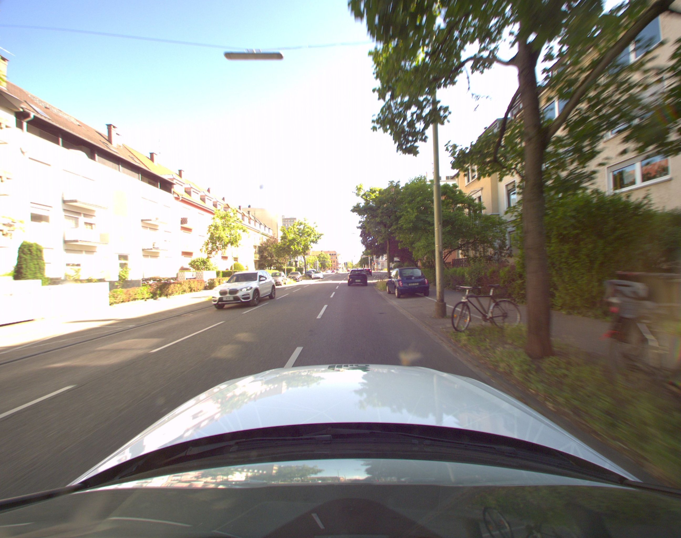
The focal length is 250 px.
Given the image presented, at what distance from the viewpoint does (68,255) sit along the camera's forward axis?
17899mm

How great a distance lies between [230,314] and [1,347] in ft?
17.3

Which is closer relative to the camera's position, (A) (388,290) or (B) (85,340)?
(B) (85,340)

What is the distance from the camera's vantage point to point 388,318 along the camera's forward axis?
7.88 metres

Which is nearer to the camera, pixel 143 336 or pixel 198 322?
pixel 143 336

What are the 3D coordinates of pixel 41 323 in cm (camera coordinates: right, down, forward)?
(-1102, 199, 925)

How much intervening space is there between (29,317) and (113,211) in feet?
50.5

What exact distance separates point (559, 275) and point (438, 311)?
342 centimetres

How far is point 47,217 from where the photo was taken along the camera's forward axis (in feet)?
57.6

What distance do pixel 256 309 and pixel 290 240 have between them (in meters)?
22.5

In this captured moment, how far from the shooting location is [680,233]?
8.61 meters

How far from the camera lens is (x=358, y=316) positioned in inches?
320

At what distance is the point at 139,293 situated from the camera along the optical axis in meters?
14.6

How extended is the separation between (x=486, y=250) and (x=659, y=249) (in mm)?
12024

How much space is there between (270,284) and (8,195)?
590 inches

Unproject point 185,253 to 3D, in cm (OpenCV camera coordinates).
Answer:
(-1925, -168, 3077)

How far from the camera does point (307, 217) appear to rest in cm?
4574

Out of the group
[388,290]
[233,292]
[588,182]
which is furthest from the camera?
[388,290]

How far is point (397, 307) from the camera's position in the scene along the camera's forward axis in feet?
32.9

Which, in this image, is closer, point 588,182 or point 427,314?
point 588,182

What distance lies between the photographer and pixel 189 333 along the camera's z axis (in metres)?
6.57

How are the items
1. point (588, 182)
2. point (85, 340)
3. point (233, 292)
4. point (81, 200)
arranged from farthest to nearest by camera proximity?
point (81, 200) → point (233, 292) → point (85, 340) → point (588, 182)

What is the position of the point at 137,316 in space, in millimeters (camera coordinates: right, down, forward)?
(-8209, 1925, 10066)
